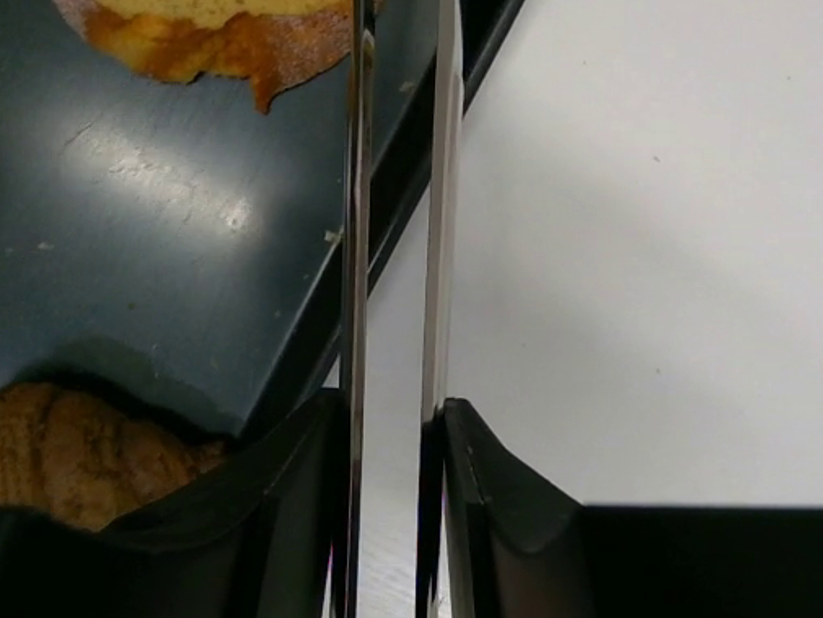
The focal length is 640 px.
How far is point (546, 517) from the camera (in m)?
0.08
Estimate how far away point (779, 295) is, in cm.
26.8
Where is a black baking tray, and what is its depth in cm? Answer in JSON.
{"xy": [124, 232], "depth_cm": 22.1}
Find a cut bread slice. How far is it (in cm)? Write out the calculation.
Position in the image: (178, 7)
Edges: (70, 25), (349, 25)
Apparent size = 349 − 70 = 279 px
Physical size ≈ 8.6 cm
Depth = focal length × physical size ÷ apparent size = 640 × 8.6 ÷ 279 = 19.7 cm
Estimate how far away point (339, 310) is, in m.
0.23
